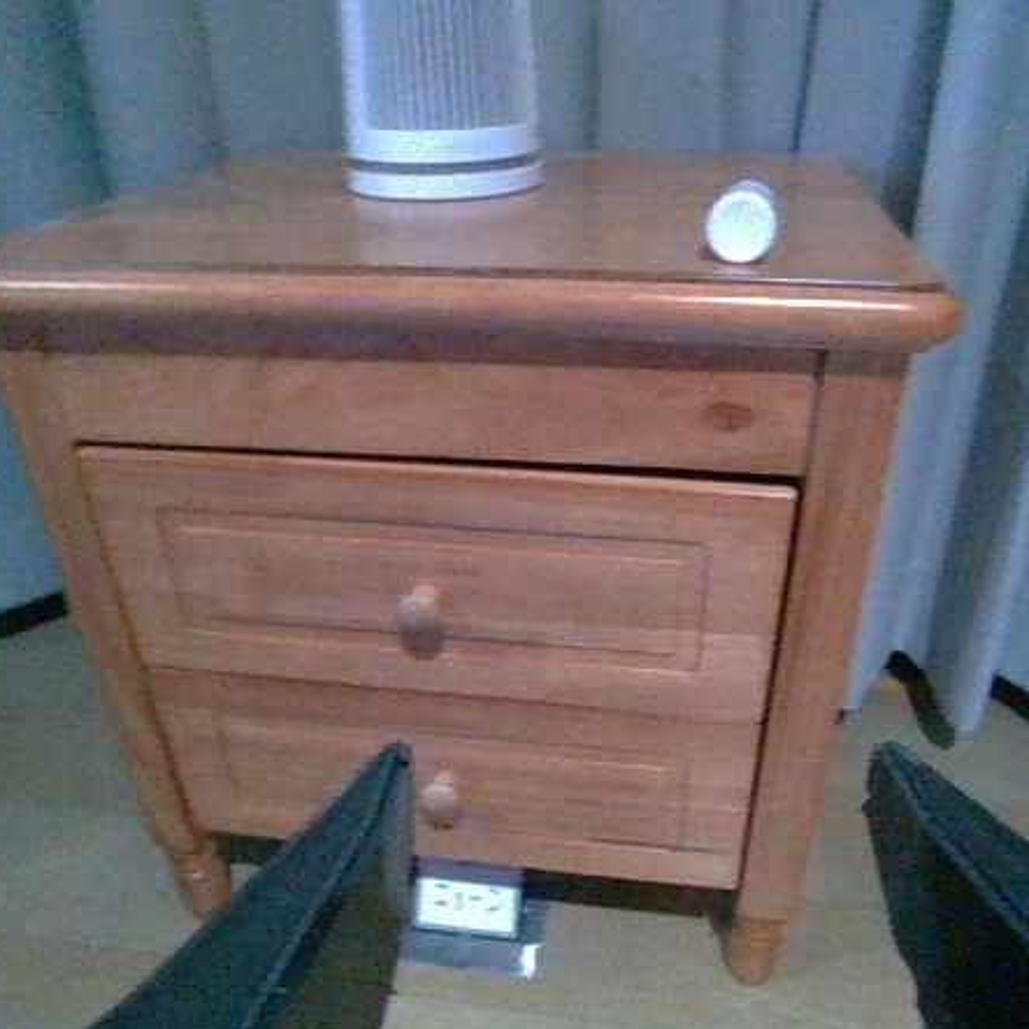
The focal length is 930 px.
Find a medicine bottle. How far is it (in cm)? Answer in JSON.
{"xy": [744, 221], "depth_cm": 41.6}
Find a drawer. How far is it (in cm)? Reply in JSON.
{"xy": [240, 567], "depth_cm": 53.3}
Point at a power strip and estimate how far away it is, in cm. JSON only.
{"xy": [470, 904], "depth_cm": 69.0}
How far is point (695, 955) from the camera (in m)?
0.70
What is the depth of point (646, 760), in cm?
56.1
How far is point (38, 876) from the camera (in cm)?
76.8
